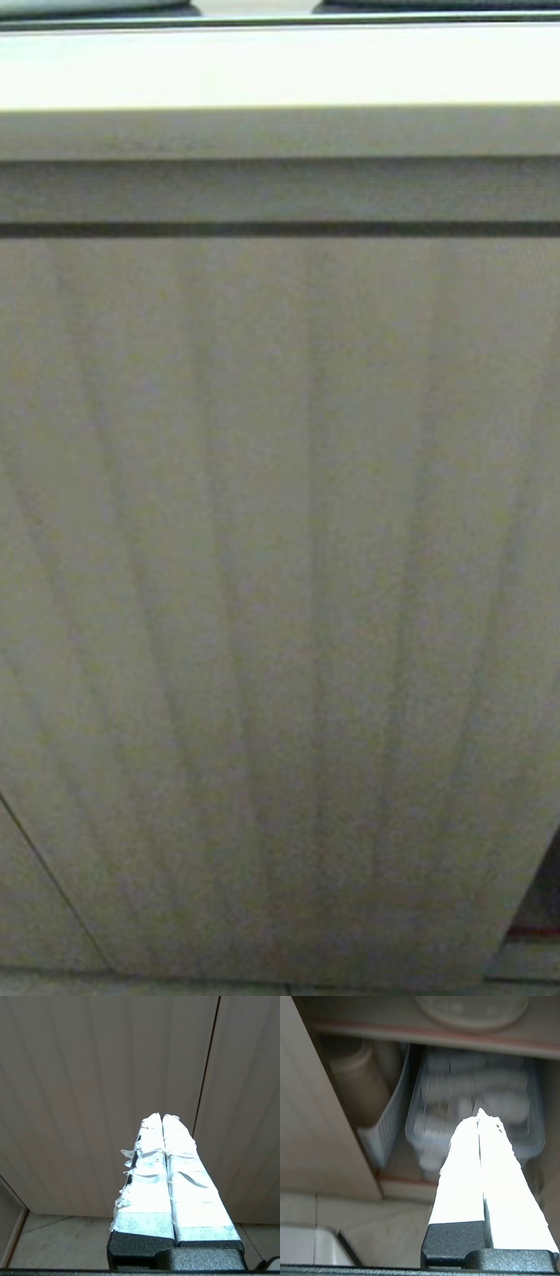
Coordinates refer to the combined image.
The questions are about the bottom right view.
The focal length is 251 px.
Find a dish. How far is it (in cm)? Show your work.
Location: (472, 1009)
Edge pixels: (425, 1014), (523, 1014)
Apparent span = 523 - 425 = 98 px
Real span ≈ 16.7 cm
Distance = focal length × real span / apparent span = 251 × 16.7 / 98 = 42.8 cm
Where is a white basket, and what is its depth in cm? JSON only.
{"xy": [382, 1124], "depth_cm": 59.4}
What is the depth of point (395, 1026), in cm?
40.6
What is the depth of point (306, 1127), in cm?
43.9
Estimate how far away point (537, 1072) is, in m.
0.673
